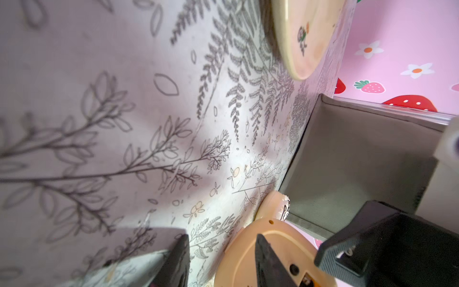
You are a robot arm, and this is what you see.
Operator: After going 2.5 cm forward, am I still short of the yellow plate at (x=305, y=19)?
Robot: Yes
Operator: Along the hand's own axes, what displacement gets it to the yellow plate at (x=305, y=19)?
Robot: 5.1 cm to the right, 11.1 cm up, 6.3 cm forward
